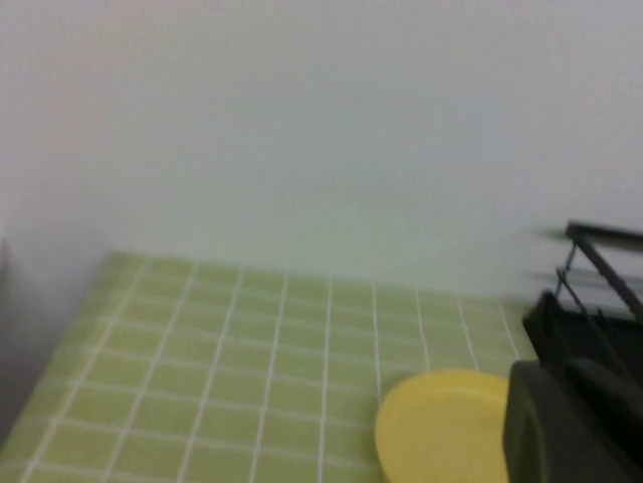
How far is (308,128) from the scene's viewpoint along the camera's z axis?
56.8 cm

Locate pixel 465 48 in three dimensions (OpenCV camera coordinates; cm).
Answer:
(12.8, -17.4, 52.9)

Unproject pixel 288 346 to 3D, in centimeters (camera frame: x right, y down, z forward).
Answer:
(-2.7, 9.2, 57.3)

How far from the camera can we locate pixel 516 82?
54.8 cm

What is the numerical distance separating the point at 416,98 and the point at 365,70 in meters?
0.05

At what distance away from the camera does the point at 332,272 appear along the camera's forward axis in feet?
2.19

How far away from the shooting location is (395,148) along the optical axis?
58.2cm

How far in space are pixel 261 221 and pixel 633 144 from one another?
1.219ft

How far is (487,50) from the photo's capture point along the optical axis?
53.1 centimetres

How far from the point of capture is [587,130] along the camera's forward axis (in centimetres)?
57.8

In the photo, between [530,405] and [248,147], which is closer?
[530,405]

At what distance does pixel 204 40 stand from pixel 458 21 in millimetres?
216

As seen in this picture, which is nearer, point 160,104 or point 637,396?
point 637,396

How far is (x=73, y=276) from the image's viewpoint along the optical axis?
2.187ft

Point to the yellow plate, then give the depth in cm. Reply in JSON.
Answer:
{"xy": [442, 427], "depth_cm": 52.1}

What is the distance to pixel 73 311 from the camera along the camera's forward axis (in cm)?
69.2

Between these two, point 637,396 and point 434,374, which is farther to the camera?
point 434,374

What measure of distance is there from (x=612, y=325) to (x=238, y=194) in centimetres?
43.0

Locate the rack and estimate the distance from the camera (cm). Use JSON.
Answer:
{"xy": [593, 258], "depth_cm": 57.8}
